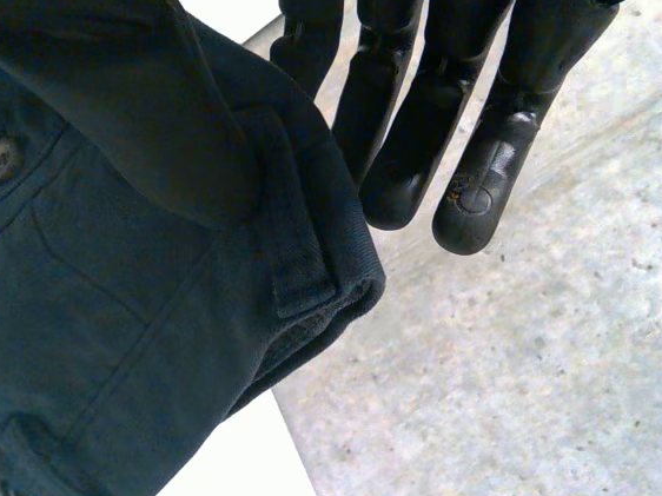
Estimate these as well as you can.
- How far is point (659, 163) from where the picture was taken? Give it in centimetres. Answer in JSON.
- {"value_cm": 63.8}
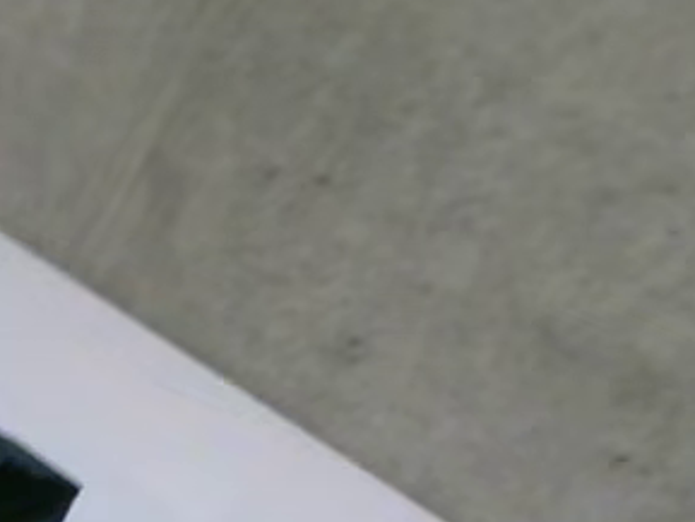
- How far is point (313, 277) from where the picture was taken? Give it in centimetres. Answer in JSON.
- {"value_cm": 68.4}
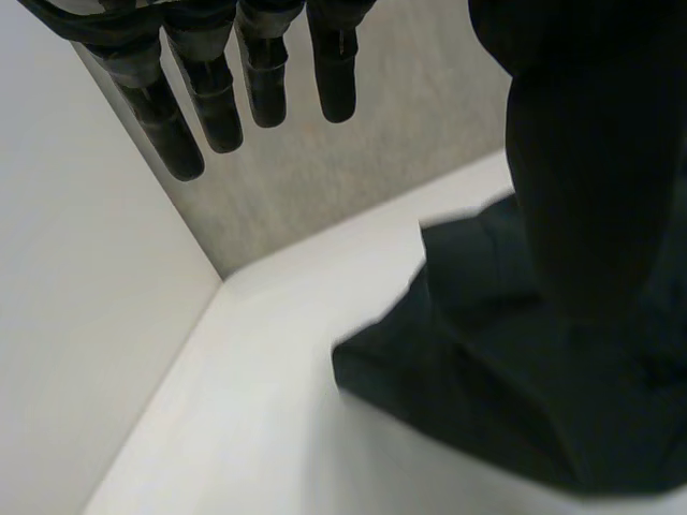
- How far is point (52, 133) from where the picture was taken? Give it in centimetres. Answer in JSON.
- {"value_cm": 49.0}
